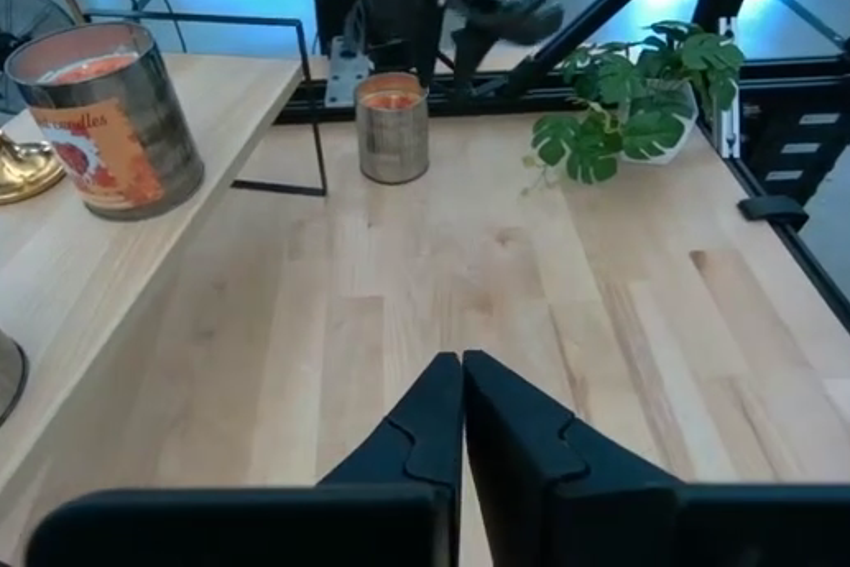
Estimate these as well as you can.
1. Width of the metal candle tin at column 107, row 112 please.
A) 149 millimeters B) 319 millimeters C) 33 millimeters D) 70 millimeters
D
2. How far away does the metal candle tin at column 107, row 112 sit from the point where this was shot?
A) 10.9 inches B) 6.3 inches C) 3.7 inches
A
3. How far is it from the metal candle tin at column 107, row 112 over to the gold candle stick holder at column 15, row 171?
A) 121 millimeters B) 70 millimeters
A
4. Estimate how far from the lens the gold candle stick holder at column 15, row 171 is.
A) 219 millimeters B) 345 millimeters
B
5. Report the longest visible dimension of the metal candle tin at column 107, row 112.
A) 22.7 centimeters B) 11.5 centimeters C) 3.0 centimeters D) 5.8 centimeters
B
